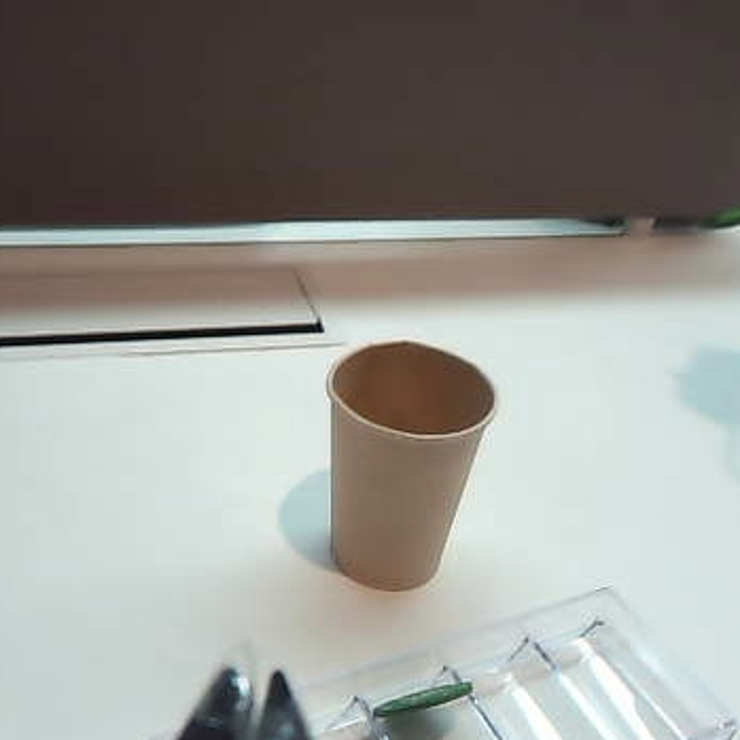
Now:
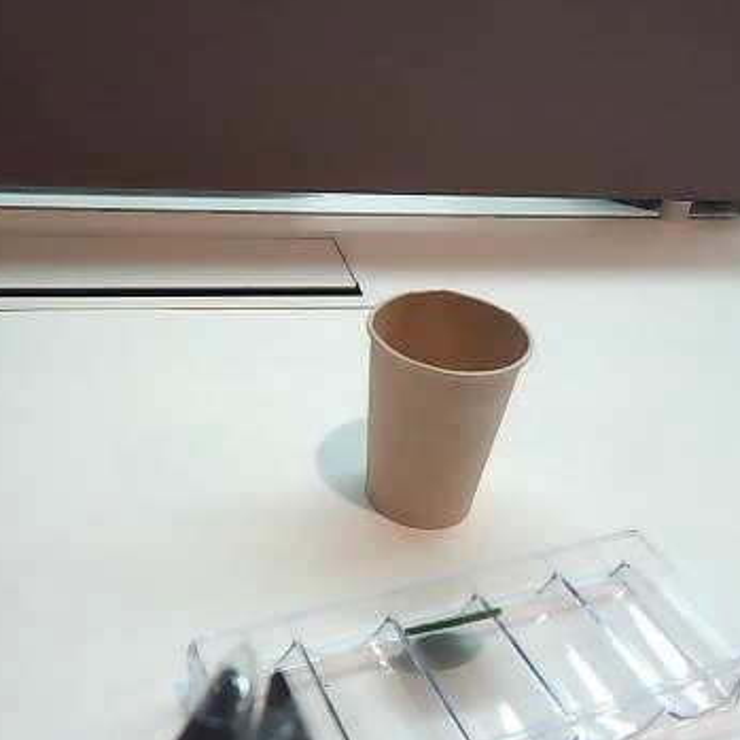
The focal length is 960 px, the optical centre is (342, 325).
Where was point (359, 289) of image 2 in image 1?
[323, 327]
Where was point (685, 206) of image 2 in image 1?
[649, 222]
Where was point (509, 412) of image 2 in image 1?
[477, 456]
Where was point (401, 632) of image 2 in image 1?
[369, 713]
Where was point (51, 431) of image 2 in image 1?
[1, 499]
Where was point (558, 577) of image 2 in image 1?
[530, 641]
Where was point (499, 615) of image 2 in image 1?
[470, 691]
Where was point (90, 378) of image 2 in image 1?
[42, 437]
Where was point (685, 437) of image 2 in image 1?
[656, 476]
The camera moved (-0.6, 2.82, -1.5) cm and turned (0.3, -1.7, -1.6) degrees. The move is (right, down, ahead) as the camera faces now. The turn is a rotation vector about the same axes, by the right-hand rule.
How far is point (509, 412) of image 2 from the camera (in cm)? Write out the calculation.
In image 1: (477, 456)
Lens distortion: small
Without the rotation = (477, 456) rotated by (-0.3, 1.7, 1.6) degrees = (502, 466)
Disparity in y = 466 - 412 = 54 px
Pixels from centre = 466 - 325 = 141 px
Depth = (focal length × move down - pixels from centre × move ahead) / disparity = (960 × 2.82 - 141 × (-1.5)) / 54 = (2707.2 - (-211.5)) / 54 = 2918.7 / 54 = 54.0 cm
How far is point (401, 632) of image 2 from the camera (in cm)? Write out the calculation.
In image 1: (369, 713)
Lens distortion: small
Without the rotation = (369, 713) rotated by (-0.3, 1.7, 1.6) degrees = (387, 720)
Disparity in y = 720 - 632 = 88 px
Pixels from centre = 720 - 325 = 395 px
Depth = (focal length × move down - pixels from centre × move ahead) / disparity = (960 × 2.82 - 395 × (-1.5)) / 88 = (2707.2 - (-592.5)) / 88 = 3299.7 / 88 = 37.5 cm
